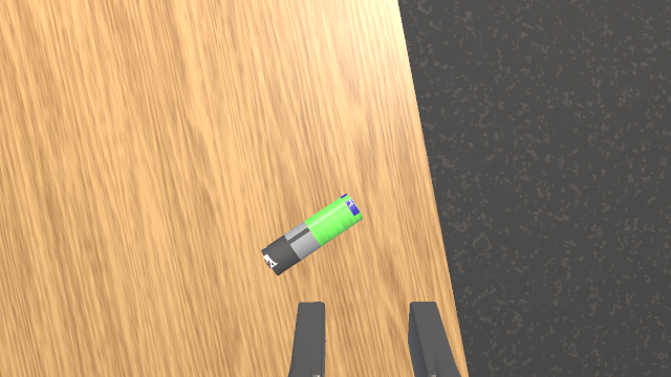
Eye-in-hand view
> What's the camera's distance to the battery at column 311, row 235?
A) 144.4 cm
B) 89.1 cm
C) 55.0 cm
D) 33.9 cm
D
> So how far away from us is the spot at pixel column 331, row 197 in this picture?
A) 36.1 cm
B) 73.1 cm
A
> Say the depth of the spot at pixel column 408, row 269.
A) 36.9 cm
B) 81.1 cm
A
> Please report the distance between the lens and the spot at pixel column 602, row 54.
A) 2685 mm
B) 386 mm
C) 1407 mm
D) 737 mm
B
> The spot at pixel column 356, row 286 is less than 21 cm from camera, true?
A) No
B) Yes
A
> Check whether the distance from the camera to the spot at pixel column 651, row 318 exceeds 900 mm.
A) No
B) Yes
A
